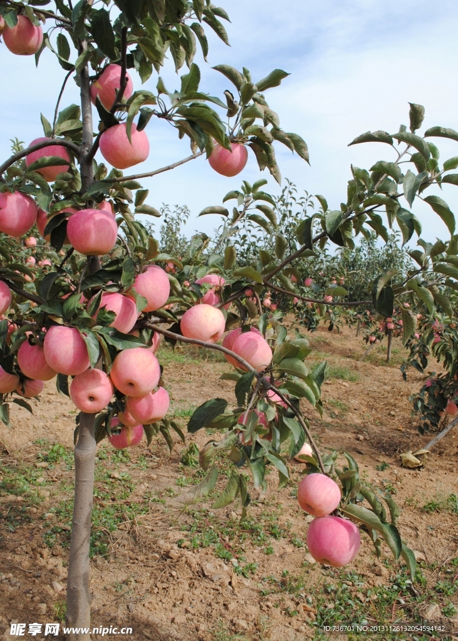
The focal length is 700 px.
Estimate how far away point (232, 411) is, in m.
1.096
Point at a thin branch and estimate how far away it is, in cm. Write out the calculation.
Location: (156, 170)
Opposite edges: (108, 182), (203, 153)
Apparent size = √((203 - 108)² + (182 - 153)²) = 99 px
True size ≈ 15.4 cm
Distance = focal length · true size / apparent size = 700 · 15.4 / 99 = 108.9 cm
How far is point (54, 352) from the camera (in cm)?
100.4
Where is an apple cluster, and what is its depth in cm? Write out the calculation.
Location: (326, 526)
Opposite edges: (304, 452), (341, 566)
Apparent size = √((341 - 304)² + (566 - 452)²) = 120 px
True size ≈ 18.6 cm
Distance = focal length · true size / apparent size = 700 · 18.6 / 120 = 108.5 cm
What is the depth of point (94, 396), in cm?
105.2
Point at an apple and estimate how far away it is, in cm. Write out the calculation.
Location: (333, 540)
Opposite edges: (307, 530), (357, 551)
Apparent size = √((357 - 307)² + (551 - 530)²) = 54 px
True size ≈ 8.4 cm
Distance = focal length · true size / apparent size = 700 · 8.4 / 54 = 108.9 cm
